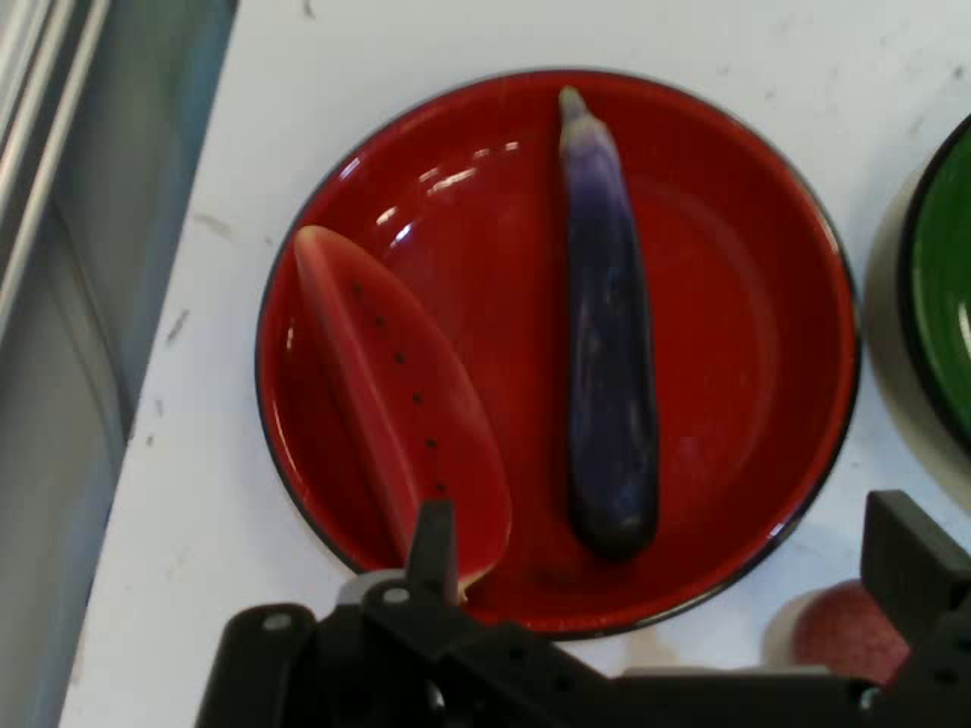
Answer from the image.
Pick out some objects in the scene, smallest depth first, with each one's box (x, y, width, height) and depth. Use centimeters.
1. red round fruit: [792, 581, 117, 103]; 30.7 cm
2. red watermelon slice: [294, 226, 217, 364]; 33.3 cm
3. purple eggplant: [560, 88, 100, 472]; 35.1 cm
4. green plate: [898, 117, 73, 336]; 37.1 cm
5. red plate: [256, 71, 603, 566]; 43.1 cm

